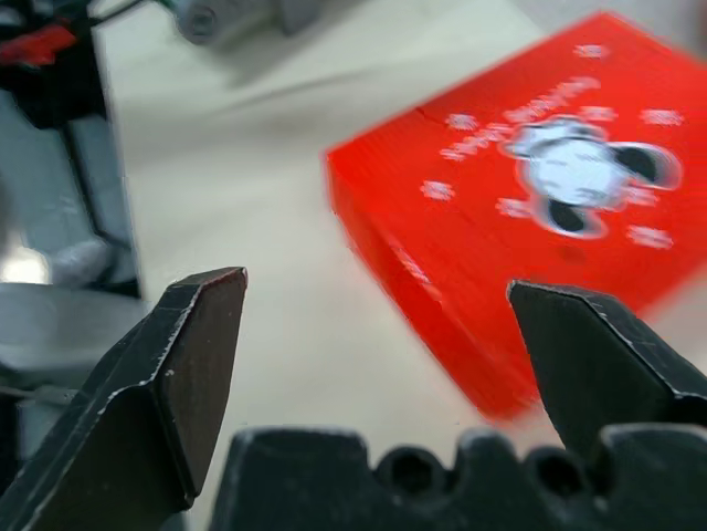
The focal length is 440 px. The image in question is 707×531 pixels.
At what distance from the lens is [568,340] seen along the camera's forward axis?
0.264ft

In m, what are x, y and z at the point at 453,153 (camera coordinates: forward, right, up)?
(0.220, 0.053, 0.056)

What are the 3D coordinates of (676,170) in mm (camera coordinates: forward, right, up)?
(202, 153, 44)

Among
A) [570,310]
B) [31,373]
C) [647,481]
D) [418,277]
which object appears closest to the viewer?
[647,481]

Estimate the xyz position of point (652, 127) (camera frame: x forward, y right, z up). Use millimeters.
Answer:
(216, 152, 68)

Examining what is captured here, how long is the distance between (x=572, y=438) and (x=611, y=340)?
0.069 feet

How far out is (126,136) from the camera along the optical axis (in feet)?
1.172

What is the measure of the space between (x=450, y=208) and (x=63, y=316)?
373 millimetres

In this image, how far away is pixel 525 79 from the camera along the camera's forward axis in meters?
0.242

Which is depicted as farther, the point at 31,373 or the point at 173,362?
the point at 31,373

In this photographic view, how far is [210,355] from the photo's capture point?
0.247 feet

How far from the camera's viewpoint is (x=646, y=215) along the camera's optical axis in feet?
0.631

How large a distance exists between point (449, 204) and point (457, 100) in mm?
70

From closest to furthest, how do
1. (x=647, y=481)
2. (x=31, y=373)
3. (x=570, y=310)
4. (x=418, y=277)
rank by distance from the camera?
(x=647, y=481) → (x=570, y=310) → (x=418, y=277) → (x=31, y=373)

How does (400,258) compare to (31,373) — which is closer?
(400,258)

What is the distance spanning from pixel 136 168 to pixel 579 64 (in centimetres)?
31.4

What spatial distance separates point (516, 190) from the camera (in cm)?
20.6

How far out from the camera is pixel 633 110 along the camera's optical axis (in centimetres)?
22.3

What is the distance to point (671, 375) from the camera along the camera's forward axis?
0.061 m

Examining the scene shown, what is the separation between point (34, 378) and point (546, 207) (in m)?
0.402

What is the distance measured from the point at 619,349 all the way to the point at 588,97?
0.211m

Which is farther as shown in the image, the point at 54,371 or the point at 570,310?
the point at 54,371

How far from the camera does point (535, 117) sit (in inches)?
8.94
